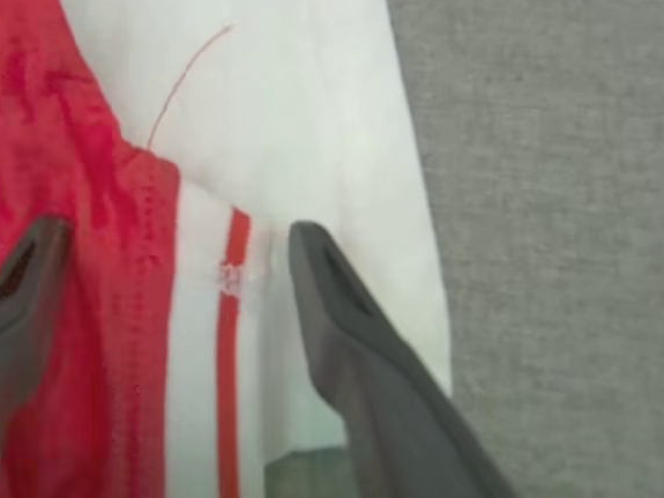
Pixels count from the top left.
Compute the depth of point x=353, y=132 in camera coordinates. Approx. 134 millimetres.
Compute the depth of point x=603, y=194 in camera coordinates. Approx. 136 millimetres.
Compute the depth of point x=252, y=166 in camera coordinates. Approx. 129 millimetres.
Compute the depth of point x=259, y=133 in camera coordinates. Approx. 132 millimetres.
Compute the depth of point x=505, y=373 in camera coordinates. Approx. 123 millimetres.
